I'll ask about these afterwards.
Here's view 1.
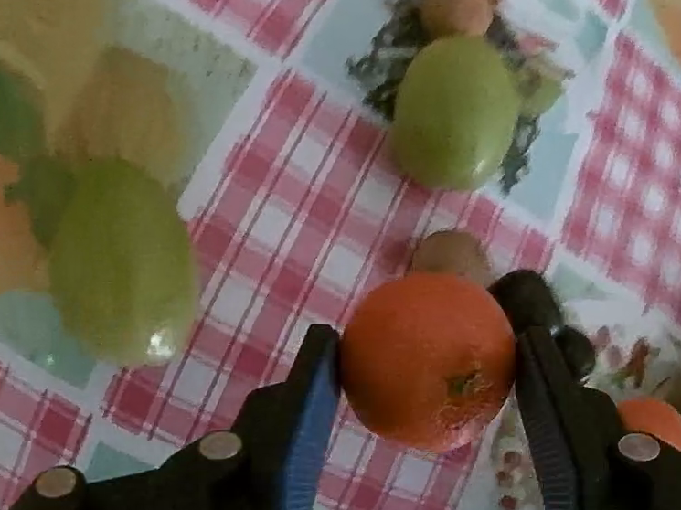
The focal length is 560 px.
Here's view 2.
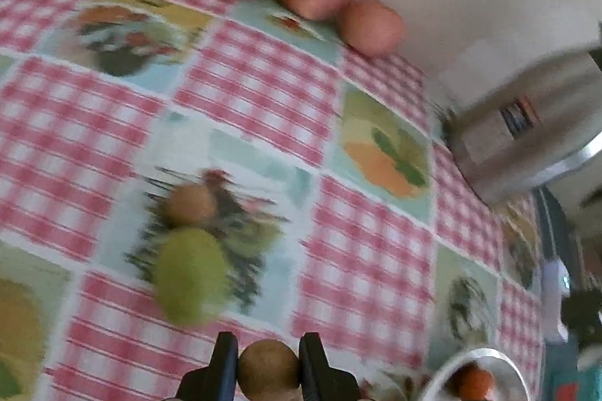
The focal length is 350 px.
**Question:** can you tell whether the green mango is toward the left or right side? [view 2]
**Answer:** left

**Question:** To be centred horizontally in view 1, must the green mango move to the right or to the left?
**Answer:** left

